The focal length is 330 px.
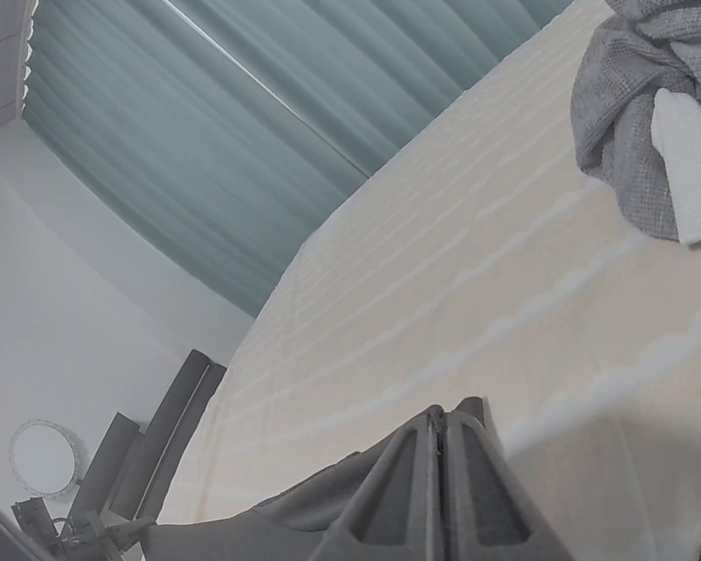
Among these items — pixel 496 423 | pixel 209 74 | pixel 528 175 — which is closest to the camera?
pixel 496 423

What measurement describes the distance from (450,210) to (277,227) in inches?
63.79

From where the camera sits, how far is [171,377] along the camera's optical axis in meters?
2.135

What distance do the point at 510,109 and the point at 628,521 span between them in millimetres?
527

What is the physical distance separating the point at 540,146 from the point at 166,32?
6.177ft

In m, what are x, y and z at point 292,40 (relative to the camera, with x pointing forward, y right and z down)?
(1.185, -0.296, -0.992)

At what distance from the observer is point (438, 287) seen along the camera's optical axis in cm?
30.8

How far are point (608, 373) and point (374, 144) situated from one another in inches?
55.92

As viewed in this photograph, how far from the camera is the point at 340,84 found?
4.117ft

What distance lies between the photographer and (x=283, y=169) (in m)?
1.632

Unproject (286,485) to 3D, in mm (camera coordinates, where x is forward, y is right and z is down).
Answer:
(326, -76, 216)

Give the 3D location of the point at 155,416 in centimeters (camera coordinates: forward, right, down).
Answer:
(190.2, -124.8, 84.5)

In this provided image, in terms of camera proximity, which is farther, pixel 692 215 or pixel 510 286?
pixel 510 286

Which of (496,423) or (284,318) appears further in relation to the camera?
(284,318)

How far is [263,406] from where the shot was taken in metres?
0.544

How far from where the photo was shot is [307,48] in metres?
1.192

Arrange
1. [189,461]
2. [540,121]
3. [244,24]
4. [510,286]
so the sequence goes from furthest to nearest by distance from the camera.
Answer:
[244,24]
[189,461]
[540,121]
[510,286]

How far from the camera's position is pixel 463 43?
98.2cm

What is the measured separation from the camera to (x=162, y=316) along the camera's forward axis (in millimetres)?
2222

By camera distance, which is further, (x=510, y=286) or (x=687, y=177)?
(x=510, y=286)

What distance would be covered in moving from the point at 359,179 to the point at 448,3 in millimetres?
859

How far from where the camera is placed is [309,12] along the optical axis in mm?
1088
